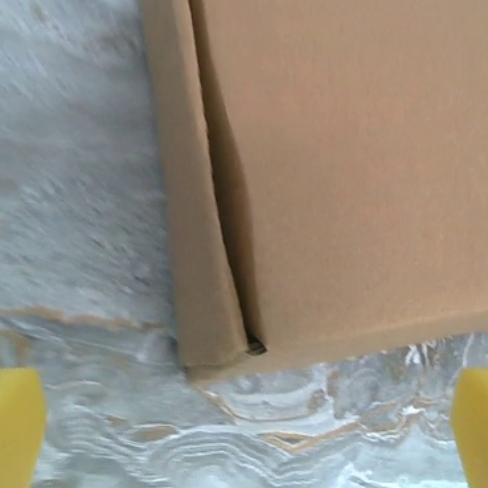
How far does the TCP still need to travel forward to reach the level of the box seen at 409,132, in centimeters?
~11.0 cm

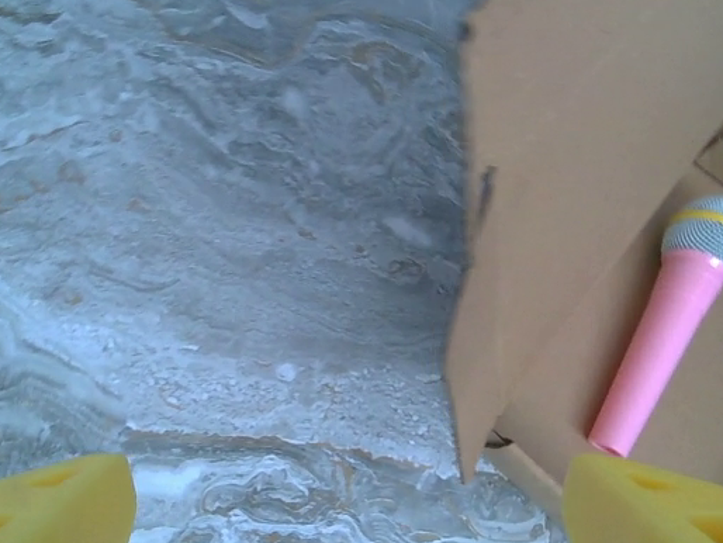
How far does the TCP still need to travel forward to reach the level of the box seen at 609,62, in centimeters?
~11.0 cm

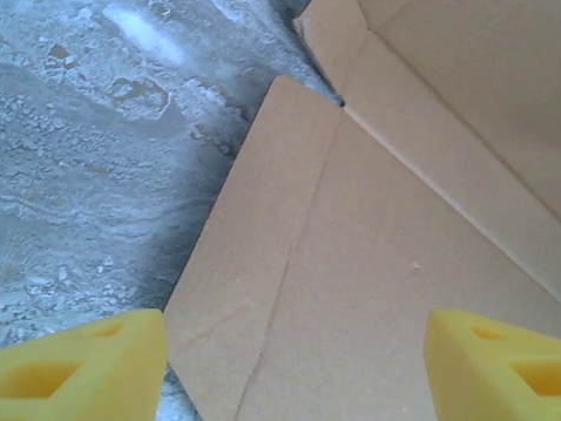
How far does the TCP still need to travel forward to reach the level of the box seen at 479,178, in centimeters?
~19.7 cm

